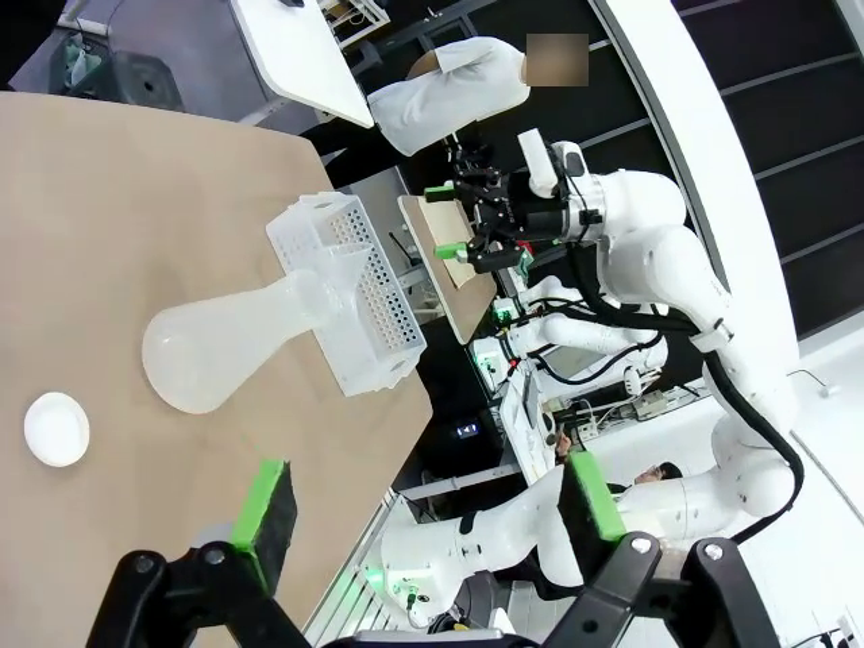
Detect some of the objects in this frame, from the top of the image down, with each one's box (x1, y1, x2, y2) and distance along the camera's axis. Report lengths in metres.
- white desk: [231, 0, 374, 127]; 0.990 m
- gray trash bin: [49, 34, 111, 94]; 1.118 m
- white plastic basket: [266, 192, 427, 396]; 0.826 m
- translucent plastic bottle: [142, 246, 369, 414]; 0.440 m
- white desk: [500, 362, 555, 486]; 2.069 m
- white round lid: [24, 392, 89, 467]; 0.273 m

